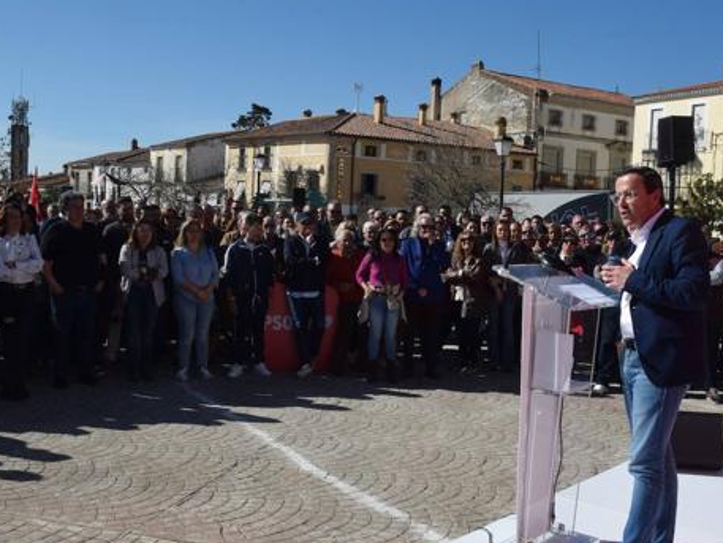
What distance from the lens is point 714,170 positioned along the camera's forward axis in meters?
46.4

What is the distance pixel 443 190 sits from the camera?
160 ft

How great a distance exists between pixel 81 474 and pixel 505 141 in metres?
18.2

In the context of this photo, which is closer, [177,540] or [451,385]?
[177,540]

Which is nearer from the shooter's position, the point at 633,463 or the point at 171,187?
the point at 633,463

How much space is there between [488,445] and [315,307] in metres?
3.67

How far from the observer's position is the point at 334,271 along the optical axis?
1051cm

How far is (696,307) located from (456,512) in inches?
94.6

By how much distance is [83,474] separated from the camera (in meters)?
6.11

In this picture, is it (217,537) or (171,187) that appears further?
(171,187)

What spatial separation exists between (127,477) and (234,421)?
5.96 feet

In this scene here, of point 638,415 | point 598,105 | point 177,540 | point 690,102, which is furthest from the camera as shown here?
point 598,105

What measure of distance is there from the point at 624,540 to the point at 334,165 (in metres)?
52.0

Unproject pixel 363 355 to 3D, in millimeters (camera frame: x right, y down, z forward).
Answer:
(22, 1049, 10707)

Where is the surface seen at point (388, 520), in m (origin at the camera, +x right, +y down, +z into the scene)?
(0.17, 1.56, 5.34)

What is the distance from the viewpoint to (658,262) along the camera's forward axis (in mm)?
3873

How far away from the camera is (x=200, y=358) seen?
32.5 ft

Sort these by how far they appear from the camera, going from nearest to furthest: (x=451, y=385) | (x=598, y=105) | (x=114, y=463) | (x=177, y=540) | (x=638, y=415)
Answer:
(x=638, y=415)
(x=177, y=540)
(x=114, y=463)
(x=451, y=385)
(x=598, y=105)

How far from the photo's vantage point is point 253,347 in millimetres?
10454

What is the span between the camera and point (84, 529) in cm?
505

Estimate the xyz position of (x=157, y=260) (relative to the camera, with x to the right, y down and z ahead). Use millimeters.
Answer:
(-2272, -122, 9660)

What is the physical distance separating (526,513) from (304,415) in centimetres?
413

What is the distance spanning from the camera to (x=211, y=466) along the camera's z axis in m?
6.40
